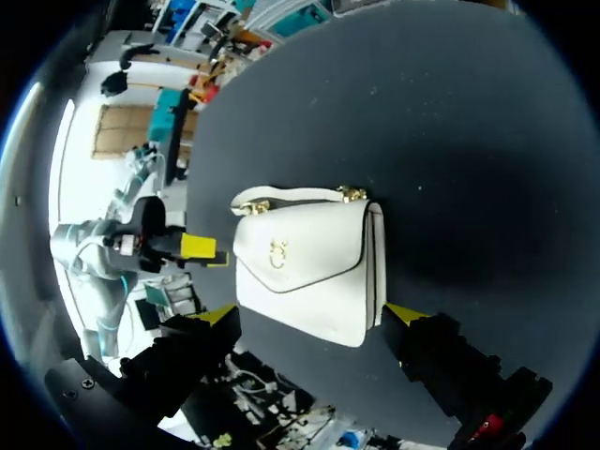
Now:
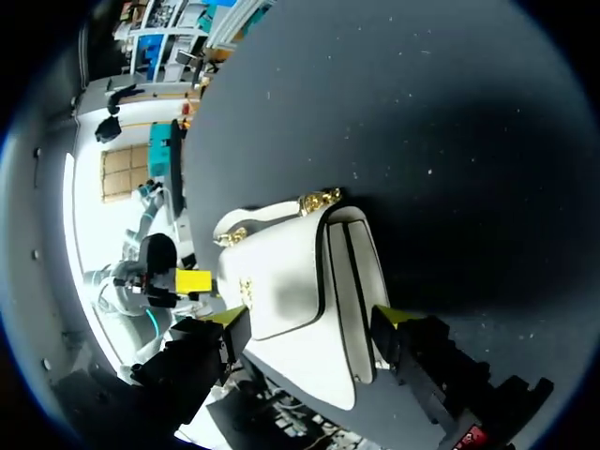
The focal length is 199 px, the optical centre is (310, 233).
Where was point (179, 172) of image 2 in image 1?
[178, 141]
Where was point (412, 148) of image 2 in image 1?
[416, 172]
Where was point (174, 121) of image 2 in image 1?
[185, 90]
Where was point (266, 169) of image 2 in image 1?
[299, 159]
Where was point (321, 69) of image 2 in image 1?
[365, 97]
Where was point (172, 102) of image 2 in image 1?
[182, 70]
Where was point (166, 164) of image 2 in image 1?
[167, 131]
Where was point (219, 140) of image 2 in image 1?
[248, 122]
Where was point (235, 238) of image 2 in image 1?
[259, 208]
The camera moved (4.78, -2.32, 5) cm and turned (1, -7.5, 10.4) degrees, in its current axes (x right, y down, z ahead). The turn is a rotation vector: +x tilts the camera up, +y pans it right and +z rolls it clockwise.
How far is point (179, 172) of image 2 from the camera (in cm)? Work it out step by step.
In image 1: (178, 141)
Lens distortion: too large to triangulate
Estimated depth ≈ 106.0 cm
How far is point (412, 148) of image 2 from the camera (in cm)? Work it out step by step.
In image 1: (416, 172)
Lens distortion: too large to triangulate
Estimated depth ≈ 9.7 cm
